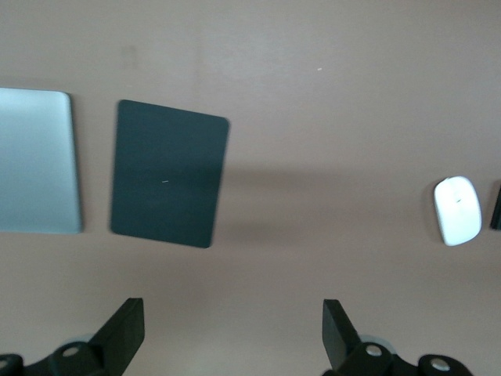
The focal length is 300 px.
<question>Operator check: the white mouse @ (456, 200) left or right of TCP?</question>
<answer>right</answer>
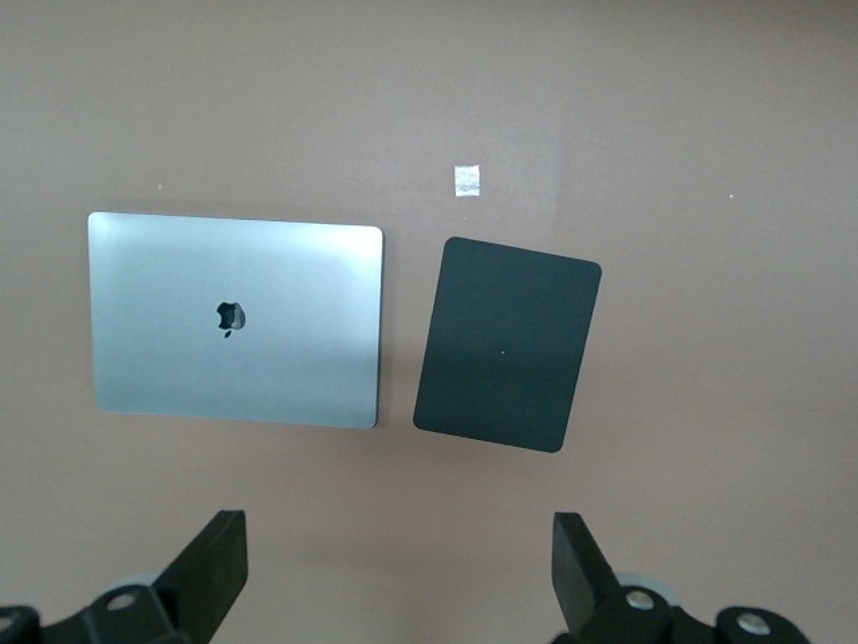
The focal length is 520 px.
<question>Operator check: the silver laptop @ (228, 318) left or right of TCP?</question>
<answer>left</answer>
